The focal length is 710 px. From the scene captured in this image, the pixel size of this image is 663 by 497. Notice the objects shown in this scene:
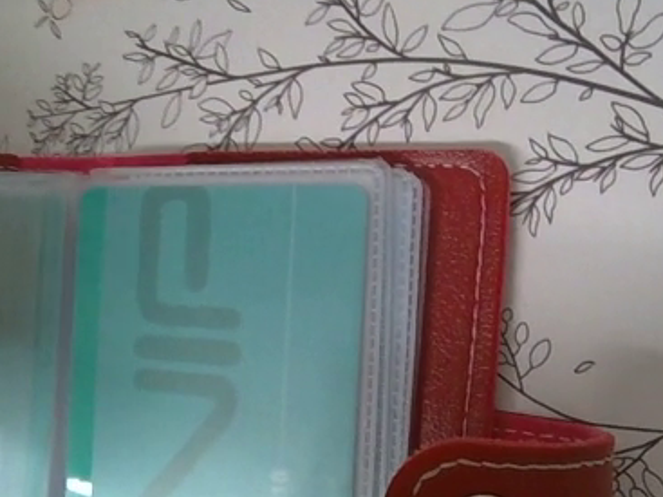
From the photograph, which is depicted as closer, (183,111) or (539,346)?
(539,346)

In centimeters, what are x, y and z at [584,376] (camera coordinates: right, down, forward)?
(3.9, 2.0, 10.7)

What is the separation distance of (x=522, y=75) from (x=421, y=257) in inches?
1.33

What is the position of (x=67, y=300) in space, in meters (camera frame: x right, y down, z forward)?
(-0.050, 0.010, 0.132)

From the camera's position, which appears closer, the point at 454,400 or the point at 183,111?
the point at 454,400

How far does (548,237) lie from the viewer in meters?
0.11

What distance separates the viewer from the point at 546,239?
0.367 ft

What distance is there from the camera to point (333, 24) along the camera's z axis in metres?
0.13

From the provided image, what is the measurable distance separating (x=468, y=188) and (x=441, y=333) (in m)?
0.02

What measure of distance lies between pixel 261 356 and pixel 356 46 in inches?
2.25

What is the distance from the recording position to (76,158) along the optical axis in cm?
14.8

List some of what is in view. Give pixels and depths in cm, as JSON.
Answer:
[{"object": "flat teal plastic credit cards", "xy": [224, 338], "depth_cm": 11.9}]

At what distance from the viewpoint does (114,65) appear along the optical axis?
147mm

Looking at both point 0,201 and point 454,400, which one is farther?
point 0,201

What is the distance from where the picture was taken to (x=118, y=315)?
0.13 metres

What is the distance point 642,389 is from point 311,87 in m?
0.07

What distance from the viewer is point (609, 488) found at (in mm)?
91

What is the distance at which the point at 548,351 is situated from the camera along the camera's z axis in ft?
0.36
